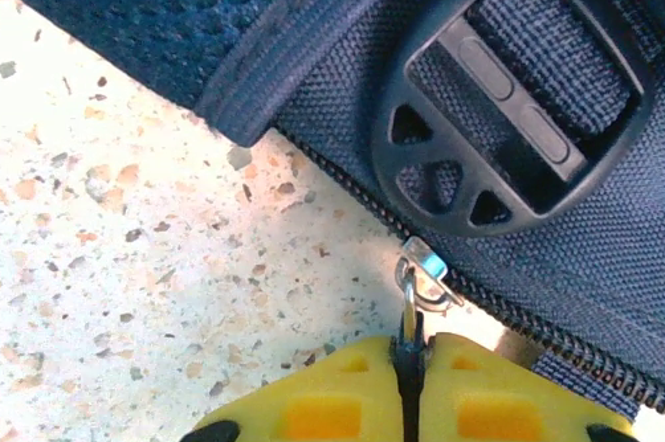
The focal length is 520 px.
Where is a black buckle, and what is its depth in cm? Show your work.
Position in the image: (435, 144)
Edges: (416, 23), (599, 181)
Apparent size = √((599 - 416)² + (181 - 23)²) = 242 px
Physical size ≈ 3.1 cm
Depth = focal length × physical size / apparent size = 520 × 3.1 / 242 = 6.7 cm
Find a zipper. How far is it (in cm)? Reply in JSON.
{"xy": [587, 357], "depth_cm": 7.8}
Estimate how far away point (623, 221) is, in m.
0.074
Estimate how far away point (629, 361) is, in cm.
7.8
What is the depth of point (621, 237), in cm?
7.5
